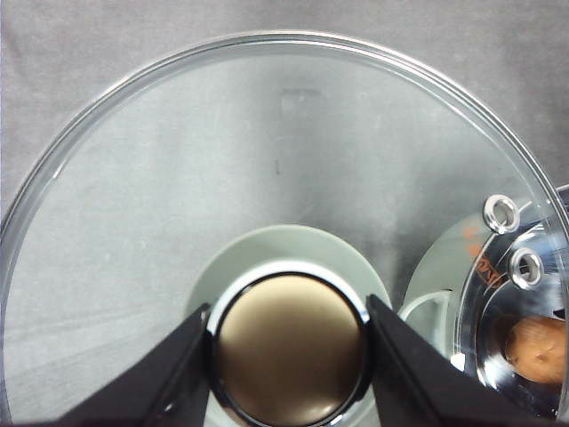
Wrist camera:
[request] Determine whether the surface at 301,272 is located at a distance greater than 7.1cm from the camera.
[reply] Yes.
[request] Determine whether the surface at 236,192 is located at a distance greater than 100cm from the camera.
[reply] No.
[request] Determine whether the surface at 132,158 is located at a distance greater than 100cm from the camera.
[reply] No.
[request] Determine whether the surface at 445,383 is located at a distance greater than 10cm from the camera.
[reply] No.
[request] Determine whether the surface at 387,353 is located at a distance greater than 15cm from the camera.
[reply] No.
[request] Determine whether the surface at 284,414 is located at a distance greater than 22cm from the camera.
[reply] No.
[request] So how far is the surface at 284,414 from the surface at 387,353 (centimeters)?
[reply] 2.8cm.
